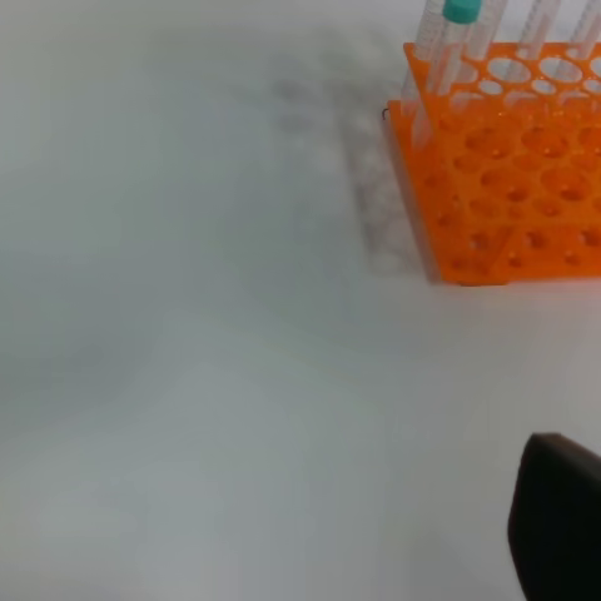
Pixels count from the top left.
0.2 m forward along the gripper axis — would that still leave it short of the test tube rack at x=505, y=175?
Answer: yes
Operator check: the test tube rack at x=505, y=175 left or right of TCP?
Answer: right
